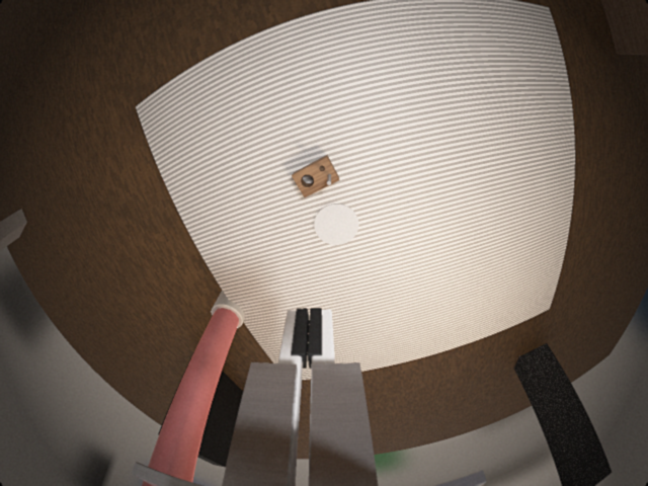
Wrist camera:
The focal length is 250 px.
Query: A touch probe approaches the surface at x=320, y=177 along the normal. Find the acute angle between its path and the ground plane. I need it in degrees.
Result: 90
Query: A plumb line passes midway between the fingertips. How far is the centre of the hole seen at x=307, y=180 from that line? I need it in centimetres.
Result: 3.1
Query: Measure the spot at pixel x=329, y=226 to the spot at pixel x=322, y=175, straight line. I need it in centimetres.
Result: 11.0
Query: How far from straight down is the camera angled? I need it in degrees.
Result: 28
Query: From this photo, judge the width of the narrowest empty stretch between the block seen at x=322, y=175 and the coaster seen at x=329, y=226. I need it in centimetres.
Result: 3.9
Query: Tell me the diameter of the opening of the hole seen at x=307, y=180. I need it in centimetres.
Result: 2.3
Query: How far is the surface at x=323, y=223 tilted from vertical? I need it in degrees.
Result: 90
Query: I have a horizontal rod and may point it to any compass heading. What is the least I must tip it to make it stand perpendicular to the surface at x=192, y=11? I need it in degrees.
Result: 90
